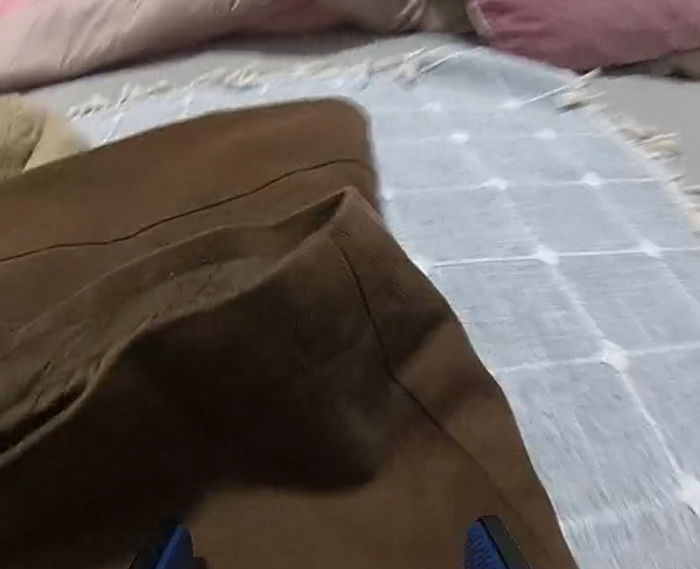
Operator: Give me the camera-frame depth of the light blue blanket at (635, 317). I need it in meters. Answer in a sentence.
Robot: Measured from the camera, the light blue blanket at (635, 317) is 0.237 meters away.
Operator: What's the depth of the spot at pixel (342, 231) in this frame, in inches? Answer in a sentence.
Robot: Relative to the camera, the spot at pixel (342, 231) sits at a depth of 5.6 inches.
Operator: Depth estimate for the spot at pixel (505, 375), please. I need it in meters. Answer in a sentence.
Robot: Seen from the camera, the spot at pixel (505, 375) lies at a depth of 0.212 meters.
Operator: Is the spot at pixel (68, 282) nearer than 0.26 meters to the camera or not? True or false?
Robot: True
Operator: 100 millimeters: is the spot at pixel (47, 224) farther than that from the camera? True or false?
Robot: True
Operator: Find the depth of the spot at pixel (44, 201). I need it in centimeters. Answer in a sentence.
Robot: Seen from the camera, the spot at pixel (44, 201) lies at a depth of 24.3 centimeters.
